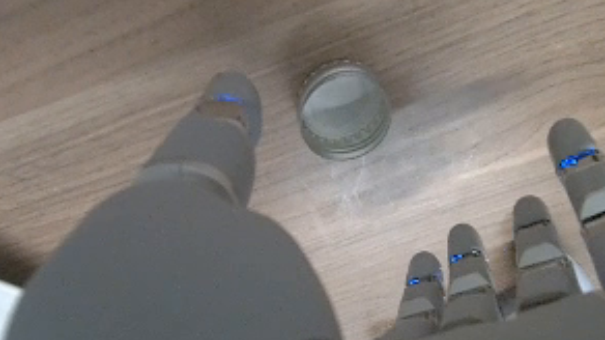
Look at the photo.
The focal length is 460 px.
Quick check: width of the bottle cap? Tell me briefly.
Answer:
4.1 centimetres
